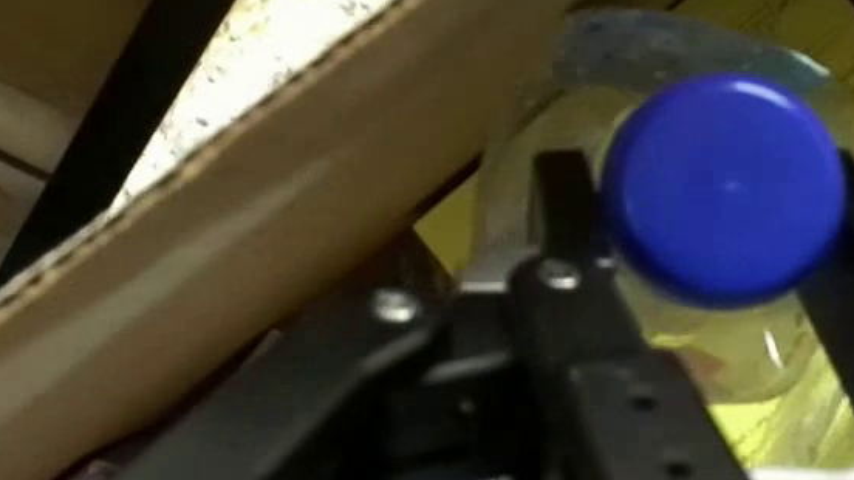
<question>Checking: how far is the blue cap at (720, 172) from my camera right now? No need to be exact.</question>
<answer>Close to 0.15 meters.</answer>
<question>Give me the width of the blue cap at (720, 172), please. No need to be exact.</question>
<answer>Approximately 0.03 meters.</answer>
